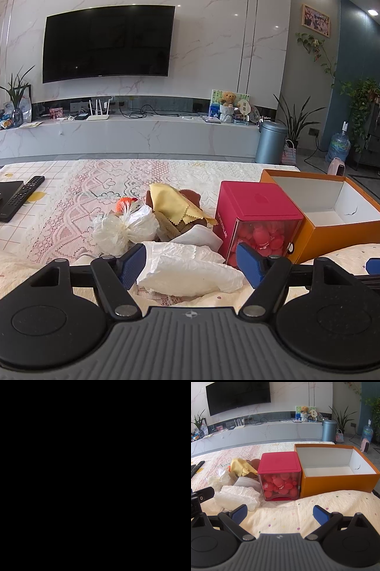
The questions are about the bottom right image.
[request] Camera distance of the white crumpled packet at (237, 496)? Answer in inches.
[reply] 9.9
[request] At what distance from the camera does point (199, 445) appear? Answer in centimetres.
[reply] 166.0
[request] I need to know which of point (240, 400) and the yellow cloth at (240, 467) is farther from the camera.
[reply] point (240, 400)
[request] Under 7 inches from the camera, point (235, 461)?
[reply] No.
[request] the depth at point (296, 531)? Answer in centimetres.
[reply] 17.6
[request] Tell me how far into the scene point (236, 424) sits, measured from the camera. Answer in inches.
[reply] 68.6
